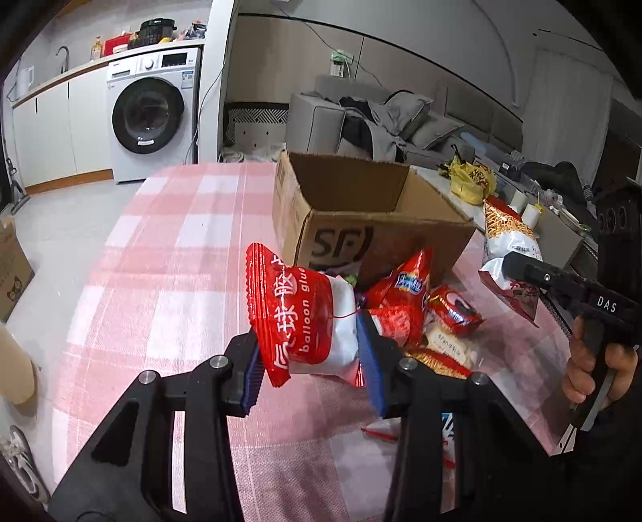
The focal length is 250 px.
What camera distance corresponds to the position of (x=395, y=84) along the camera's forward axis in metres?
2.176

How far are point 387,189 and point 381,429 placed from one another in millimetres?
393

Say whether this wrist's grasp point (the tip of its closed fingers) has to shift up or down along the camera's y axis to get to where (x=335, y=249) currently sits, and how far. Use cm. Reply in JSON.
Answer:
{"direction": "up", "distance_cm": 3.9}

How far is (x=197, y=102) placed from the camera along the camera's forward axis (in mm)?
1343

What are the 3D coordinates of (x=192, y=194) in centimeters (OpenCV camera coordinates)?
(-27.3, -13.0, 49.7)

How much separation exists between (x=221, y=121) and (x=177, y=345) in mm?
1849

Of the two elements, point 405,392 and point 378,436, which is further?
point 378,436

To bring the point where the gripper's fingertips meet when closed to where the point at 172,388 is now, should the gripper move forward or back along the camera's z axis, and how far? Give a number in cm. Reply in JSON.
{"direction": "back", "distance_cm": 6.6}

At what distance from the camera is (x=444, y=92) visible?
7.578 feet

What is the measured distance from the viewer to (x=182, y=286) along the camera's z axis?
0.292m

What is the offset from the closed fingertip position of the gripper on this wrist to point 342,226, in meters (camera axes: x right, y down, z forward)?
(0.027, -0.060, 0.106)

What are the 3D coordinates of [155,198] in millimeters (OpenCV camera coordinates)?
(-357, -122, 462)

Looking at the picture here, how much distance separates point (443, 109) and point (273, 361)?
344.5cm

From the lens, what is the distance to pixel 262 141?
7.487 feet

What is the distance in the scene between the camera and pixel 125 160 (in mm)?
1404

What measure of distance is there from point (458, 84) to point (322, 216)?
3515 mm

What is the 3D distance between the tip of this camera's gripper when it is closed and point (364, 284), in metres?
0.188

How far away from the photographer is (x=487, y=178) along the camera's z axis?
1.271 m

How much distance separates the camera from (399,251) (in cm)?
27.6

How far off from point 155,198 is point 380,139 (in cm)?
153.0

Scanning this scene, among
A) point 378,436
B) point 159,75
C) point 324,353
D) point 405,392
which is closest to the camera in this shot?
point 405,392

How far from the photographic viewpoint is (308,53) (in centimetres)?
179.3

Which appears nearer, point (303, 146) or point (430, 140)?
point (303, 146)

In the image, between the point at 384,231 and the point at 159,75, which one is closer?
the point at 384,231

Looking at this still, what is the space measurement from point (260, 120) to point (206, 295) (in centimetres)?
232.7

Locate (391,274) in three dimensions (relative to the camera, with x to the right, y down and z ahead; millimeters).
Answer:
(95, 26, 298)

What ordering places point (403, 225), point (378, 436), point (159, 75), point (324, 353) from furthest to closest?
point (159, 75), point (403, 225), point (378, 436), point (324, 353)
